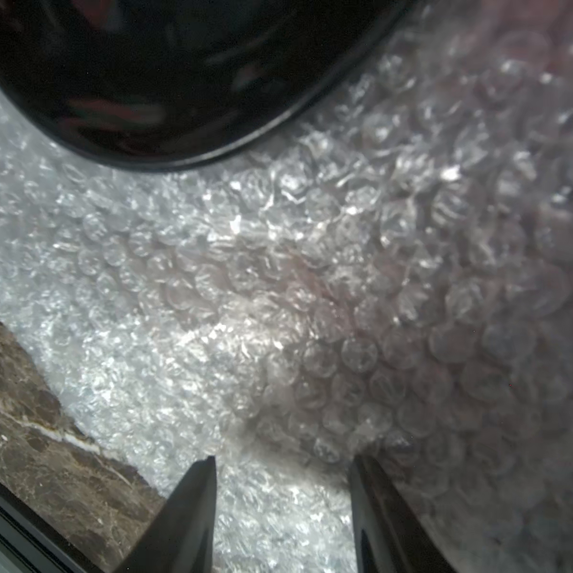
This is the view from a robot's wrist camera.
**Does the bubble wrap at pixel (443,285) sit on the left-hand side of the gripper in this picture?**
no

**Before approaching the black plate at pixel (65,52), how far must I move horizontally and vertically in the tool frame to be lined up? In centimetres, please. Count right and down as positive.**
(-6, -10)

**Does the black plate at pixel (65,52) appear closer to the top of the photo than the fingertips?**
yes

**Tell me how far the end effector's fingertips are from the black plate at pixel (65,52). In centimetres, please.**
13

